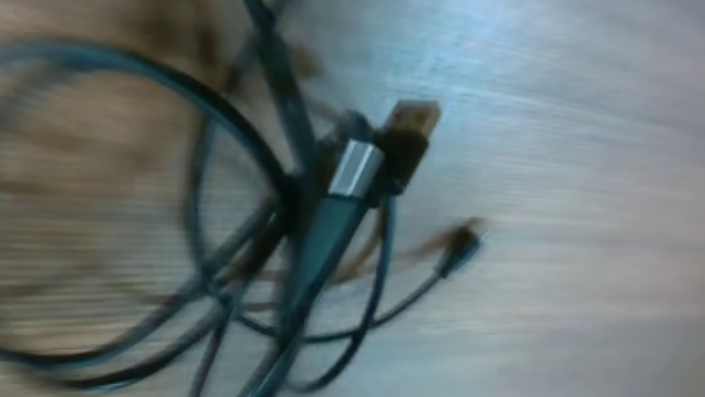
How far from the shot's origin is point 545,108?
241 mm

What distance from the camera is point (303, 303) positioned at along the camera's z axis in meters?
0.22

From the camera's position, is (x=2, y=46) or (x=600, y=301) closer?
(x=2, y=46)

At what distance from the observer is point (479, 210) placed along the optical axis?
0.25 metres

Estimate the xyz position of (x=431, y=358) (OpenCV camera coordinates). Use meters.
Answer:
(0.037, 0.076, 0.293)

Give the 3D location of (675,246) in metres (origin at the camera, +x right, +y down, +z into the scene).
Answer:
(0.178, 0.028, 0.370)

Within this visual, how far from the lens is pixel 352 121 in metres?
0.19

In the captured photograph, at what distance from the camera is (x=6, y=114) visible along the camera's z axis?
0.436 ft

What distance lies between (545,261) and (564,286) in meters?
0.03

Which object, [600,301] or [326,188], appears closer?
[326,188]

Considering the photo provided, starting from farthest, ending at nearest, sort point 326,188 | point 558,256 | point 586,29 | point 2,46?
point 558,256 → point 586,29 → point 326,188 → point 2,46

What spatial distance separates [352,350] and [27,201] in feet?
0.49

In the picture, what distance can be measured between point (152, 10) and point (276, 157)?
58mm

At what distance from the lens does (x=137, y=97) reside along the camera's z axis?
0.490 ft

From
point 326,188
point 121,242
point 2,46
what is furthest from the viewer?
point 326,188

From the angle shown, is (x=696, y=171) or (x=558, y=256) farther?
(x=696, y=171)

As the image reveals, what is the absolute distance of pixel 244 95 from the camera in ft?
0.55

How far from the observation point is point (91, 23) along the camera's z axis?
13.5cm

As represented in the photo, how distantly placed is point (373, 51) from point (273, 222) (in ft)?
0.19

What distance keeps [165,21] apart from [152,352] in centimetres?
10.8

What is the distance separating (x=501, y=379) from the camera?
343 mm

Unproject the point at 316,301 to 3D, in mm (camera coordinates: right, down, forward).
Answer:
(-14, 38, 226)

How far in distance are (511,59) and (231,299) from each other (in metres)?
0.12
